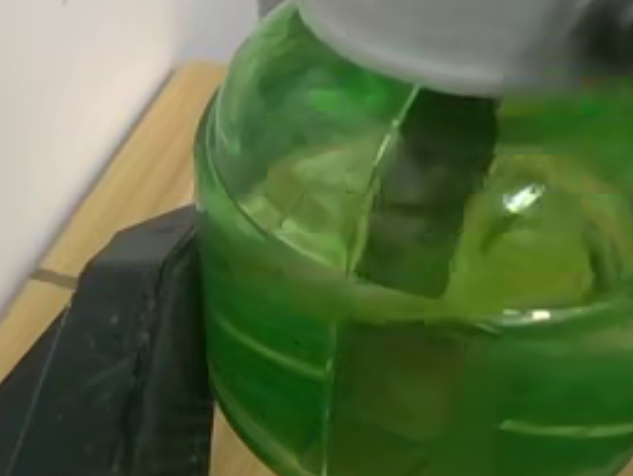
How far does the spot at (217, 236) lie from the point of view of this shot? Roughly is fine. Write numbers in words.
Seventy-three millimetres.
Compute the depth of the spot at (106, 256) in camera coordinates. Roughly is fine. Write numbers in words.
Eighty-one millimetres.
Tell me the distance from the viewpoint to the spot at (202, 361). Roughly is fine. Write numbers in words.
Seventy-nine millimetres.
